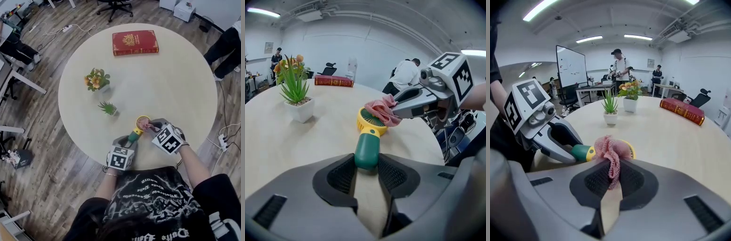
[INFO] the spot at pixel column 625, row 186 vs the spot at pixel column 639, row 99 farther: the spot at pixel column 639, row 99
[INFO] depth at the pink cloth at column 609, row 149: 0.101 m
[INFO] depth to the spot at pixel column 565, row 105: 1.529 m
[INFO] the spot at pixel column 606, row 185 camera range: 0.078 m
